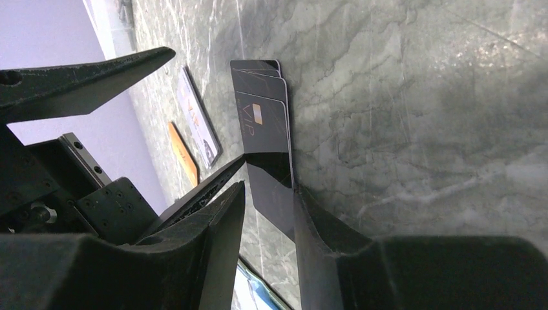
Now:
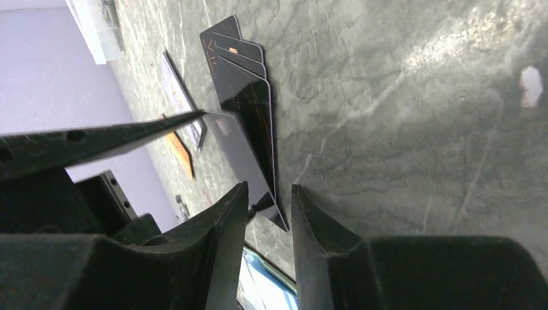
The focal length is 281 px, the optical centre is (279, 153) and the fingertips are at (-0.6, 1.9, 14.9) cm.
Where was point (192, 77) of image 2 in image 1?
[214, 100]
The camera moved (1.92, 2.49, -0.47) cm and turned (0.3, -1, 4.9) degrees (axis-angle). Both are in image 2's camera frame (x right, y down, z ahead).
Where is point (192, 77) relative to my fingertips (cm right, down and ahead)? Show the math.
Match in image 1: (214, 100)
Lens distortion: small
Corrected for the turn = (214, 100) rotated by (-0.3, 1, -4.9) degrees = (215, 107)
Shift in y = 107 - 77 = 30 px
Pixels from centre = 107 - 153 = -46 px
Depth = (focal length * move down - pixels from centre * move ahead) / shift = (281 * 2.49 - (-46) * (-0.47)) / 30 = (699.69 - 21.62) / 30 = 678.07 / 30 = 22.6 cm
Right of the camera = (x - centre x) * depth / focal length = (192 - 279) * 22.6 / 281 = -7.0 cm
Down from the camera = (y - centre y) * depth / focal length = (77 - 153) * 22.6 / 281 = -6.1 cm
From the fingertips = (right, down, depth) - fingertips = (-7.0, -6.1, 22.6) - (-0.6, 1.9, 14.9) = (-6.4, -8.0, 7.7) cm
If I closed now, would that point be between the fingertips? no
